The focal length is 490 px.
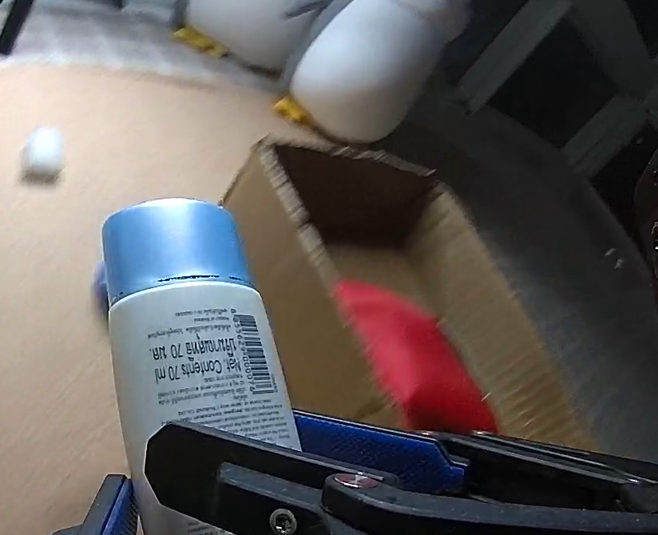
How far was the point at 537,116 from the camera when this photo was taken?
1.240 metres

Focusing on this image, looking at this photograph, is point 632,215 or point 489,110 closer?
point 489,110

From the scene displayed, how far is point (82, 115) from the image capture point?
296 millimetres

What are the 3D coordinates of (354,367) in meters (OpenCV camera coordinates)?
(0.012, 0.042, 0.207)

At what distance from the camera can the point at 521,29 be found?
2.786 ft

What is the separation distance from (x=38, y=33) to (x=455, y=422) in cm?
43.7

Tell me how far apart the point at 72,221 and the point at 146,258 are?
0.468 ft

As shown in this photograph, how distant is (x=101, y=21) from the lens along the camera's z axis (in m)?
0.413

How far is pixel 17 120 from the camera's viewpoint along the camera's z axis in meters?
0.259

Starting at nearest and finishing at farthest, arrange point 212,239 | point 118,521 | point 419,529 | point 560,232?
point 419,529
point 118,521
point 212,239
point 560,232

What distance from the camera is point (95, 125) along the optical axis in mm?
296

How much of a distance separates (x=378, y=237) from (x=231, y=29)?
0.867ft

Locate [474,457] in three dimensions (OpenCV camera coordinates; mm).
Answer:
(41, 49, 123)

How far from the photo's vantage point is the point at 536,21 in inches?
32.66

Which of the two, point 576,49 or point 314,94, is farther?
point 576,49

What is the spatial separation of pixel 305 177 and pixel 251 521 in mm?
247

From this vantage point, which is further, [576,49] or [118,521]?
[576,49]

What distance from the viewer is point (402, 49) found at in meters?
0.400

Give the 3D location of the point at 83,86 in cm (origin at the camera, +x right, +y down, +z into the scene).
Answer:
(-17.4, -14.4, 31.9)

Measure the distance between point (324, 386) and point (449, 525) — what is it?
16.3cm

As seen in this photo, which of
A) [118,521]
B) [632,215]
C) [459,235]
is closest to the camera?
[118,521]

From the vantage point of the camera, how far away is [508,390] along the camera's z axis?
0.327 metres

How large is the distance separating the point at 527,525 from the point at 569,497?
0.052 meters
